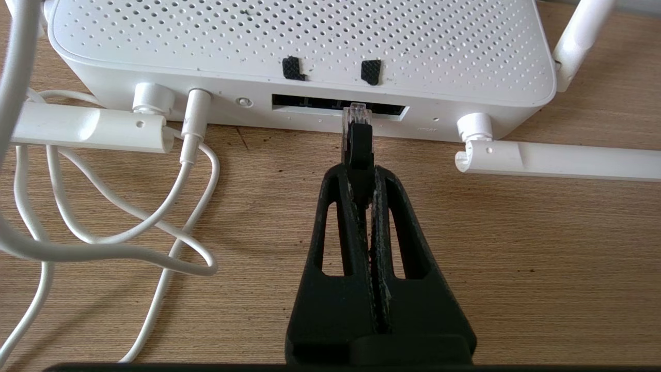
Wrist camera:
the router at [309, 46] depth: 12.5 cm
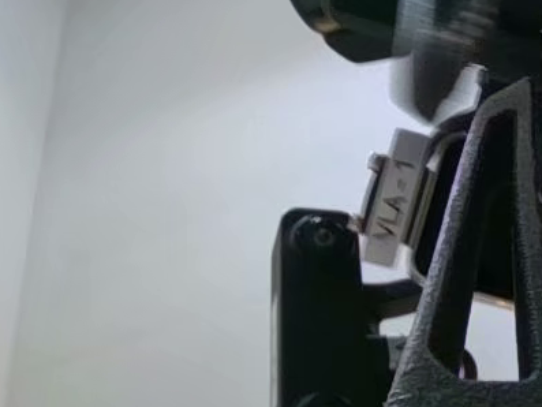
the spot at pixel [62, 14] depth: 307.6 cm
